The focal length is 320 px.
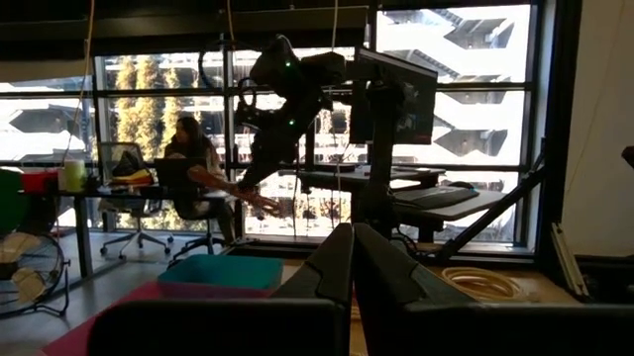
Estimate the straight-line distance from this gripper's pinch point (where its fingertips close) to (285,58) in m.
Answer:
0.414

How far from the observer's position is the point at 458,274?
0.654 m

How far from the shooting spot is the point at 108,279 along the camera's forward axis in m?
2.683

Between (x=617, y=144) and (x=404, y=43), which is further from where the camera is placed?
(x=404, y=43)

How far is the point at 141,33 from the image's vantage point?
3.463 m

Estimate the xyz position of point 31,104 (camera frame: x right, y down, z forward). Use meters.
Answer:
(-3.309, -0.883, 3.632)

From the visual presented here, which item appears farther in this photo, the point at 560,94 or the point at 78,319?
the point at 78,319

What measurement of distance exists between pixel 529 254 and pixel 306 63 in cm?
67.7

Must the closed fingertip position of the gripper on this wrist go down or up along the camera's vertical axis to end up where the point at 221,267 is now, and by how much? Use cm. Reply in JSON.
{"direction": "down", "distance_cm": 14.7}

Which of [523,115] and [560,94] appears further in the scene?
[523,115]

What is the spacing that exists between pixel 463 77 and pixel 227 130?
252.1cm

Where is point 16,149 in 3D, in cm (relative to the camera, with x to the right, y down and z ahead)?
(-355.2, -36.9, 371.1)

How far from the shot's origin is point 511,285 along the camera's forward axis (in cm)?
60.2

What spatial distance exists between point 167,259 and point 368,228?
3.465 metres

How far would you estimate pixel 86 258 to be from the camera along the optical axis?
106.62 inches

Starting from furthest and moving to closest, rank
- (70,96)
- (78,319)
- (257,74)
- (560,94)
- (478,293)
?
(70,96), (78,319), (560,94), (478,293), (257,74)

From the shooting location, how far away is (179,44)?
3454 millimetres

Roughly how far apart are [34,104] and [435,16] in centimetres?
451.6

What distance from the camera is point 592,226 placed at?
2.697 metres

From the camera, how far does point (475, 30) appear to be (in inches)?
124.65

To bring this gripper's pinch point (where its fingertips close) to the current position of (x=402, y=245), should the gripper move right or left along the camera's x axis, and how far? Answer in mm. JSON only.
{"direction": "right", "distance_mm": 194}

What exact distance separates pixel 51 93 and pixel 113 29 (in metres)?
1.040

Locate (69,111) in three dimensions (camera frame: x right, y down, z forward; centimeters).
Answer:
(-283.8, -79.6, 359.5)

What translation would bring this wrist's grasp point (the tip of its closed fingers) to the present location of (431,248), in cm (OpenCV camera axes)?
(26.5, 14.8, 68.1)

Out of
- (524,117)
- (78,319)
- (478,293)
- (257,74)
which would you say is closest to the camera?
(257,74)

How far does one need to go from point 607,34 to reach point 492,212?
2.779m

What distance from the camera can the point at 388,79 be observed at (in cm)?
72.5
